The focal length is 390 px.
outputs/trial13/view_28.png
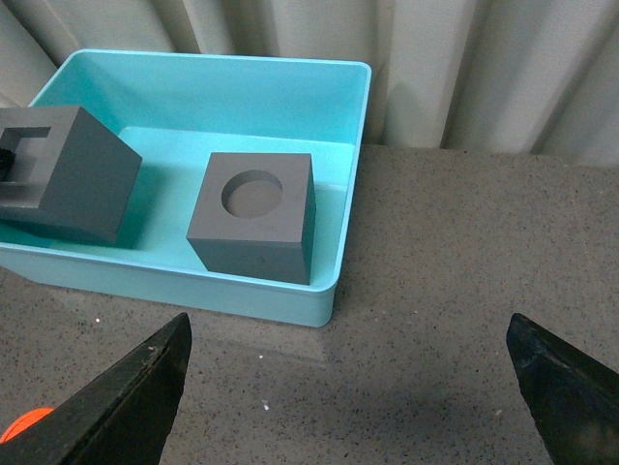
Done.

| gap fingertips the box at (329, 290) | 15 cm. |
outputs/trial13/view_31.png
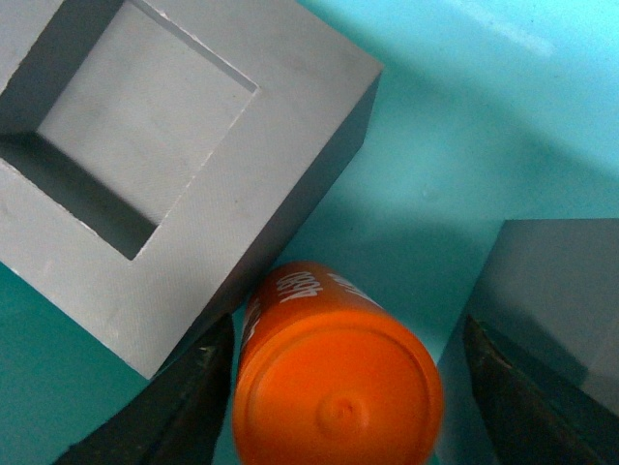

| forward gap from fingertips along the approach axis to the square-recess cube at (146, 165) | 2 cm. |
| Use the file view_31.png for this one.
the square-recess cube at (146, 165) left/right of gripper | Left. |
